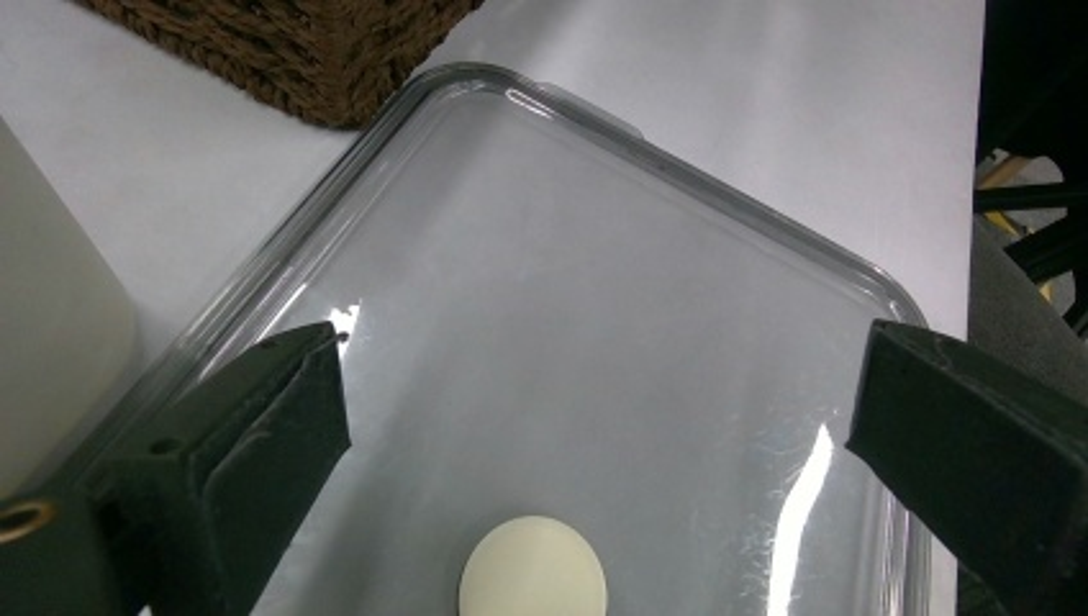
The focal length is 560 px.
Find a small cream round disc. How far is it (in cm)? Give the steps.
Location: (535, 573)
Edge pixels: (465, 565), (599, 565)
Size in pixels = 599 − 465 = 134 px
Physical size ≈ 3.2 cm
Depth = focal length × physical size / size in pixels = 560 × 3.2 / 134 = 13.4 cm
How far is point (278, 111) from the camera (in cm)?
17.2
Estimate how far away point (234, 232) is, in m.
0.153
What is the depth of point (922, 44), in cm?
29.4
